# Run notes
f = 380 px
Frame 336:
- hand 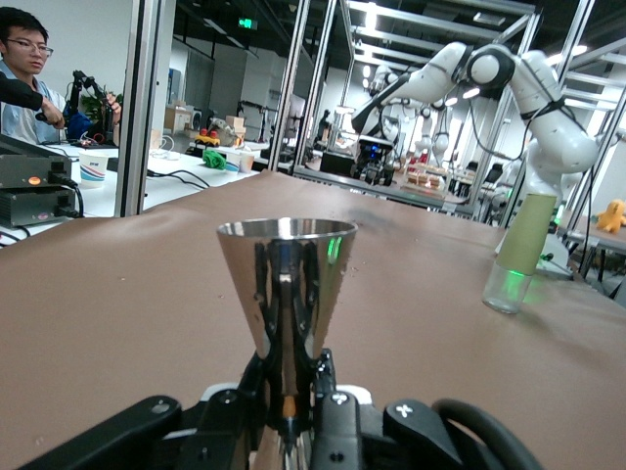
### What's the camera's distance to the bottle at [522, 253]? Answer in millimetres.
713

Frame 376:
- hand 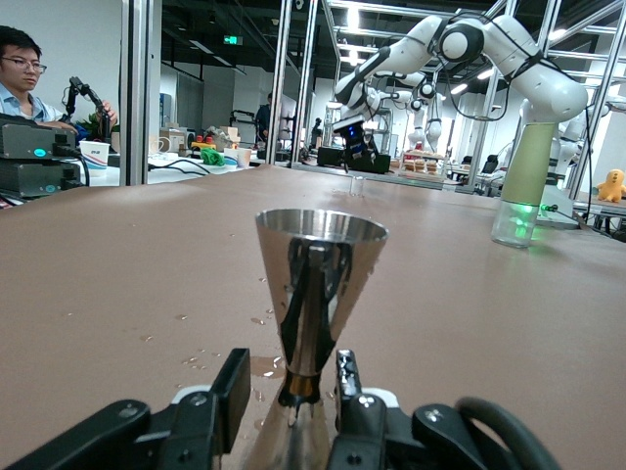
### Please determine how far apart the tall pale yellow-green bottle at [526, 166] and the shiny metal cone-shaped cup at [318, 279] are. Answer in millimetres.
735

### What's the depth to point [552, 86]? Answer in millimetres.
999

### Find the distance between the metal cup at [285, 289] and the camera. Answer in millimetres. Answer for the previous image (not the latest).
109

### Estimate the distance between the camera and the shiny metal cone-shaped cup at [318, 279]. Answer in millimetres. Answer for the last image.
110

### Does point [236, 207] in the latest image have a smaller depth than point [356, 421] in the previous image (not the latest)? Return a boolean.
False

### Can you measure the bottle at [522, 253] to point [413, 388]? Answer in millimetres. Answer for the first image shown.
417

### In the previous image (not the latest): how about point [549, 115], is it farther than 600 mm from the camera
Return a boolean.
True

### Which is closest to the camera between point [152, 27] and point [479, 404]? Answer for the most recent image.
point [479, 404]

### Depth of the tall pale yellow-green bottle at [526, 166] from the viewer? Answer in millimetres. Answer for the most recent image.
711

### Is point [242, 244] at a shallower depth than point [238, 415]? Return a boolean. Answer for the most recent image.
False

